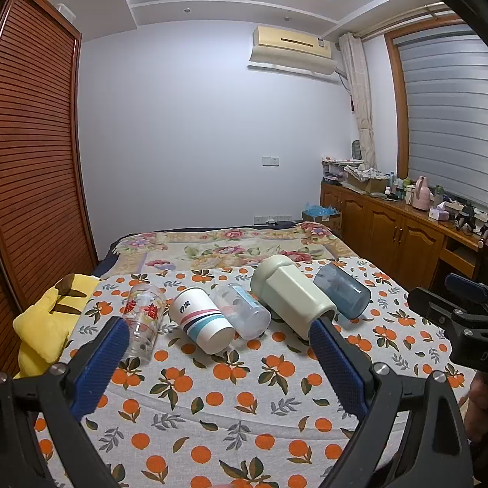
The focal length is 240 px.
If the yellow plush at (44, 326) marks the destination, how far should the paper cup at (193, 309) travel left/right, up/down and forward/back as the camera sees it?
Left 38.1 cm; down 9.7 cm; forward 10.8 cm.

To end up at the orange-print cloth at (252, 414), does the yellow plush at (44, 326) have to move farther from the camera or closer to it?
Closer.

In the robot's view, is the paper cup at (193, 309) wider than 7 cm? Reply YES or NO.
NO.

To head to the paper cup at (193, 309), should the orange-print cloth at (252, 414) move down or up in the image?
Up.

